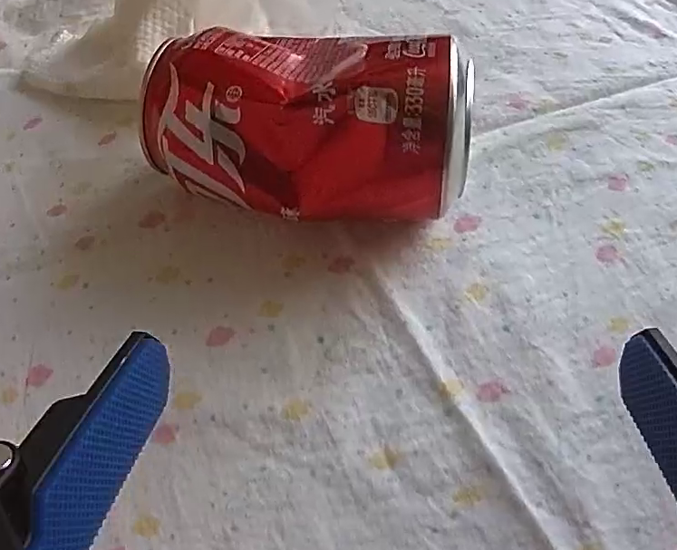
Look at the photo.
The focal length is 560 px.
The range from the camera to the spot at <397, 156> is 16.4 cm.
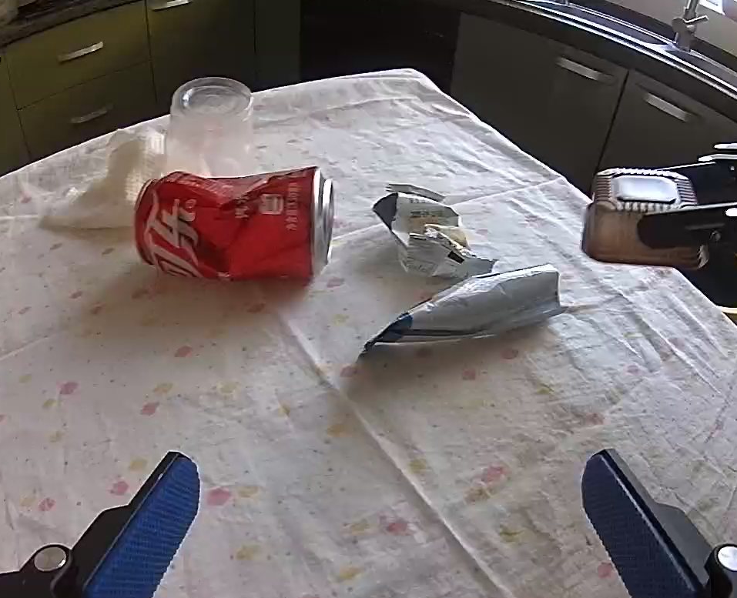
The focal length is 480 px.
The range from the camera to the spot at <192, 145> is 28.5 cm.
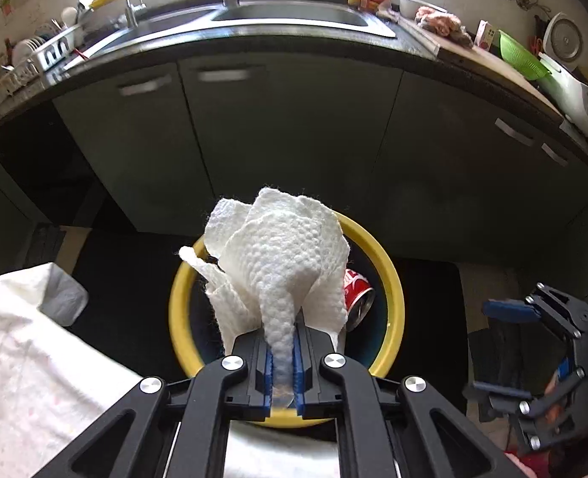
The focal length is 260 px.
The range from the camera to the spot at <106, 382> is 17.5 cm.
